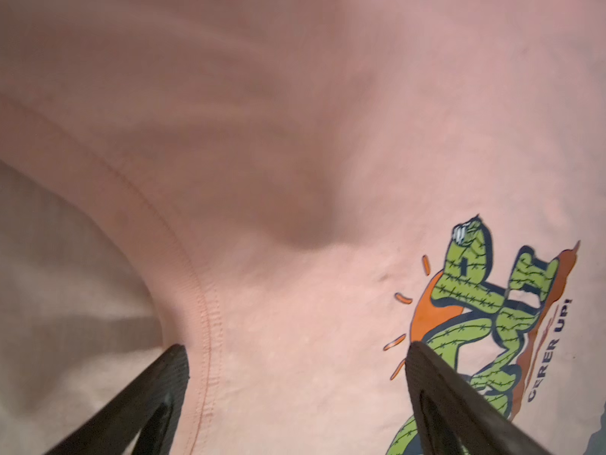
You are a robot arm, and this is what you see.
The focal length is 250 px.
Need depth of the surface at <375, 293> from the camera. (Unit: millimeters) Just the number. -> 141
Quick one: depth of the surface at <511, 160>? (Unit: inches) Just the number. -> 6.4
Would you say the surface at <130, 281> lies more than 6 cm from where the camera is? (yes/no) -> yes
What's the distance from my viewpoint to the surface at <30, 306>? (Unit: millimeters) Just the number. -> 80
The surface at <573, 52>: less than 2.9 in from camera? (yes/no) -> no
